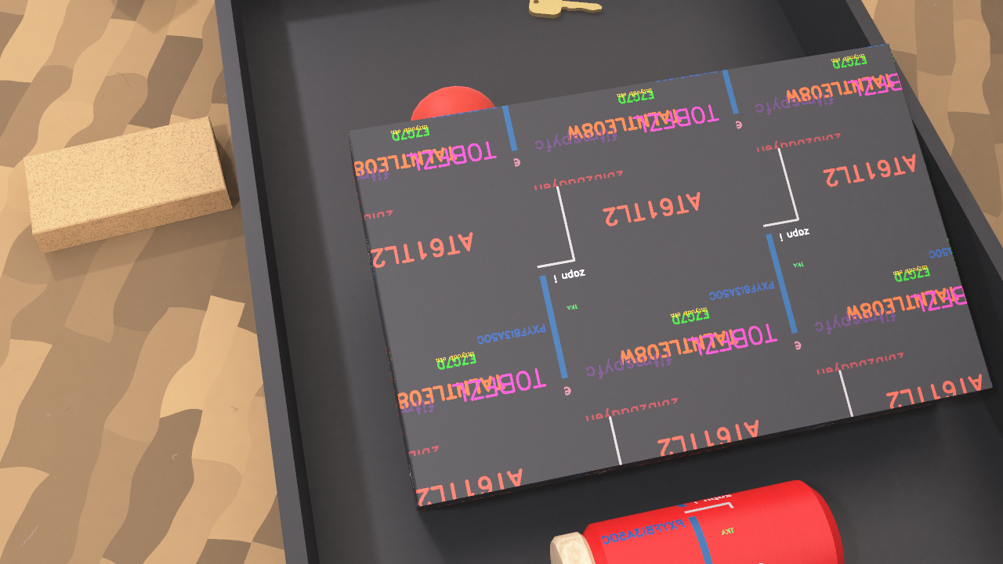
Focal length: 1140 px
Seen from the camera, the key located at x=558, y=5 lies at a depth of 814 millimeters.
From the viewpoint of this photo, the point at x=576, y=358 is 569 millimeters away.
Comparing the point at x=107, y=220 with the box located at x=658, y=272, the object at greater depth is the point at x=107, y=220.
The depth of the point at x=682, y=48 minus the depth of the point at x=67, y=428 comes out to 164 millimeters.
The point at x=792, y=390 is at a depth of 575 millimeters.
